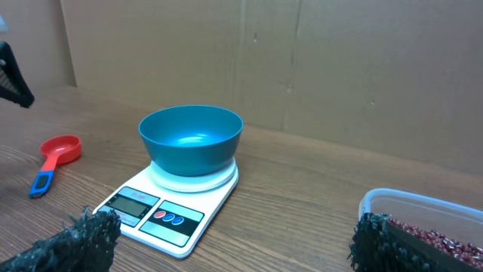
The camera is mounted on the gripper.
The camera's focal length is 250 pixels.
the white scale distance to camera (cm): 34.2
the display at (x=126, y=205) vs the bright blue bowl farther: bright blue bowl
